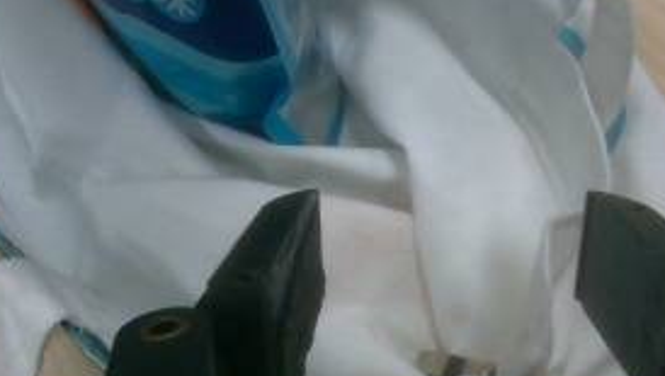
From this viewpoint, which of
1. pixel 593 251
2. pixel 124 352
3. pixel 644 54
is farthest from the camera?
pixel 644 54

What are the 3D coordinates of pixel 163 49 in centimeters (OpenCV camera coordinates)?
(-4.5, -3.8, 15.1)

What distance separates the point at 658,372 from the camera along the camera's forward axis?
0.068m

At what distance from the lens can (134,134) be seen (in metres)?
0.170

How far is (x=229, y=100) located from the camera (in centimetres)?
16.5

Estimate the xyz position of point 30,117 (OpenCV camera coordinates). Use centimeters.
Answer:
(-10.0, -2.4, 19.1)

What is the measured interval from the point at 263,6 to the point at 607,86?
0.100 m

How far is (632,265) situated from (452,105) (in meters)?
0.105

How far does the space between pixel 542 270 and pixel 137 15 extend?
0.121m

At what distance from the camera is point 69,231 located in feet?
0.622

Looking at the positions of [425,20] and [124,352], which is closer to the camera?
[124,352]

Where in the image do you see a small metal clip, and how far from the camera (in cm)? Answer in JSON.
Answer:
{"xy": [457, 365], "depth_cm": 14.9}

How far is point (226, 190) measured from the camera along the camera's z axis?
15.8cm

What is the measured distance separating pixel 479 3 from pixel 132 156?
120 mm

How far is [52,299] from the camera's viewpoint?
0.435 feet

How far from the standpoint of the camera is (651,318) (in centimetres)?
7.0

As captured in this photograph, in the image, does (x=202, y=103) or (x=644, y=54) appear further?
(x=644, y=54)

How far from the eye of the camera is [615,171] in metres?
0.169
